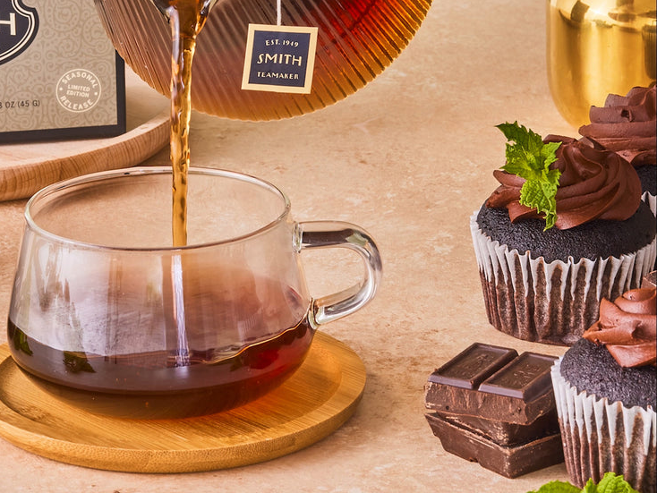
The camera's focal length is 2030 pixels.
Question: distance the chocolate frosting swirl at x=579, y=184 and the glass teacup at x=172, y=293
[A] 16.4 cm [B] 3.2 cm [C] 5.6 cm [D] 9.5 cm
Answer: A

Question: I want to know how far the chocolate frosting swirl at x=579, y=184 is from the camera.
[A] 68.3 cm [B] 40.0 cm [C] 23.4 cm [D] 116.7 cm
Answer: A

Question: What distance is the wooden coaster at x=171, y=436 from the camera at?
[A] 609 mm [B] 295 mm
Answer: A

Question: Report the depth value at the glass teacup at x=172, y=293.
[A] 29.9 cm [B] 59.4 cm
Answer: B

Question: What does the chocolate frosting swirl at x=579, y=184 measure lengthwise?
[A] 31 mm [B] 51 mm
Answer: B

